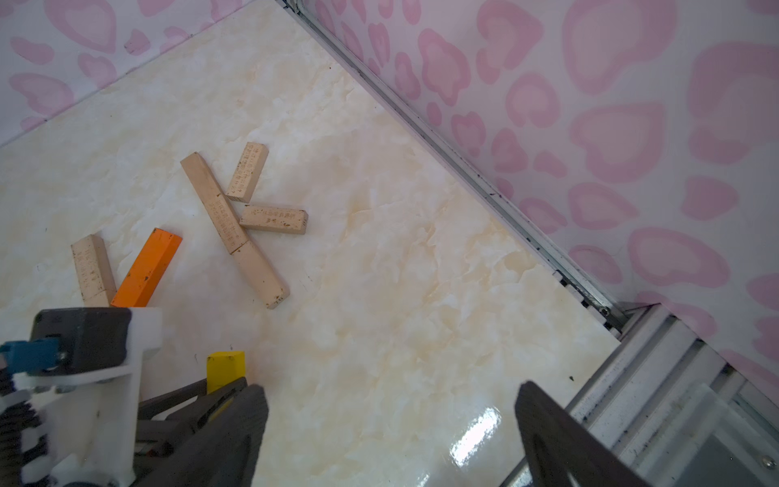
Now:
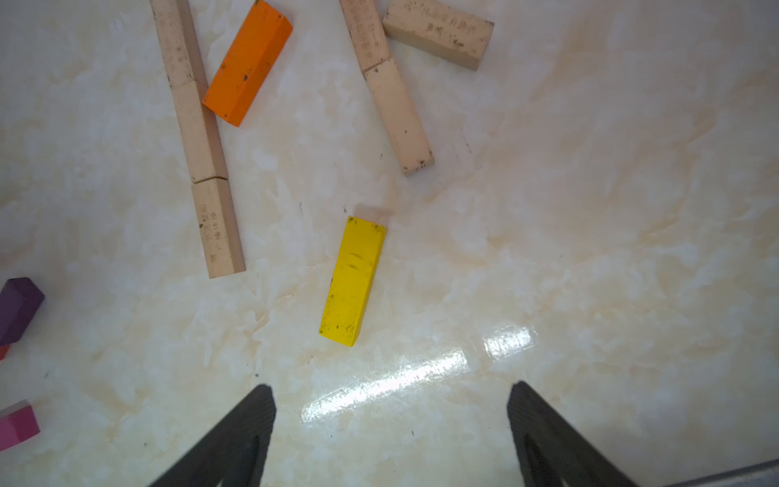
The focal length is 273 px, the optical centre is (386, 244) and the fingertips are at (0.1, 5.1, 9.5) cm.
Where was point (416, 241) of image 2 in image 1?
[287, 352]
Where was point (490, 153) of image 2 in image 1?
[324, 278]
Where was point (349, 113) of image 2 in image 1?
[227, 279]
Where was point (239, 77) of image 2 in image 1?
[141, 279]
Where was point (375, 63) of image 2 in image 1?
[238, 247]
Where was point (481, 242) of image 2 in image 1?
[332, 337]
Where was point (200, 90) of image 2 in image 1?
[109, 295]
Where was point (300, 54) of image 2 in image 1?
[188, 252]
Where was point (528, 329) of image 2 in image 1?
[379, 389]
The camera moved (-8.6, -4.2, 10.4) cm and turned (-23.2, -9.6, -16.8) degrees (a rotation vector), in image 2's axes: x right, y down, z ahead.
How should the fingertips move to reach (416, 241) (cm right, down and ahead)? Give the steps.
Match in image 1: (287, 352)
Lens distortion: small
Corrected for the turn = (287, 352) rotated by (23.2, 9.6, 16.8) degrees = (331, 212)
Parallax in x = 331 - 416 = -85 px
Pixels from centre = 331 - 386 = -55 px
Depth = (focal length * move right - pixels from centre * move ahead) / parallax = (273 * (-8.6) - (-55) * 10.4) / (-85) = (-2347.8 - (-572)) / (-85) = -1775.8 / (-85) = 20.9 cm
Right of the camera = (x - centre x) * depth / focal length = (416 - 386) * 20.9 / 273 = 2.3 cm
Down from the camera = (y - centre y) * depth / focal length = (241 - 244) * 20.9 / 273 = -0.2 cm
Offset = (right, down, depth) - fingertips = (2.3, -0.2, 20.9) - (0.1, 5.1, 9.5) = (2.2, -5.3, 11.4) cm
Between the fingers? no
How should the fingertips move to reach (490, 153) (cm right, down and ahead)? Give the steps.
Match in image 1: (324, 278)
Lens distortion: small
Corrected for the turn = (324, 278) rotated by (23.2, 9.6, 16.8) degrees = (378, 154)
Parallax in x = 378 - 490 = -112 px
Pixels from centre = 378 - 386 = -8 px
Depth = (focal length * move right - pixels from centre * move ahead) / parallax = (273 * (-8.6) - (-8) * 10.4) / (-112) = (-2347.8 - (-83.2)) / (-112) = -2264.6 / (-112) = 20.2 cm
Right of the camera: about 7.8 cm
Down from the camera: about -6.3 cm
Offset = (right, down, depth) - fingertips = (7.8, -6.3, 20.2) - (0.1, 5.1, 9.5) = (7.7, -11.4, 10.7) cm
Between the fingers? no
